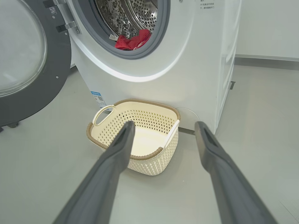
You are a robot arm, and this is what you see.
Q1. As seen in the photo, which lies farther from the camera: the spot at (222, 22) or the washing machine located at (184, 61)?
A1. Probably the washing machine located at (184, 61).

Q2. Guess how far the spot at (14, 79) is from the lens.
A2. I'd estimate 46.1 cm.

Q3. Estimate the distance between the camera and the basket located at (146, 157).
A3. About 43.2 cm.

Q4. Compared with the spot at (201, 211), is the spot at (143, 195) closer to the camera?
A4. nope

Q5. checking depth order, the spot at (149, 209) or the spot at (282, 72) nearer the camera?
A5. The spot at (149, 209), by the look of it.

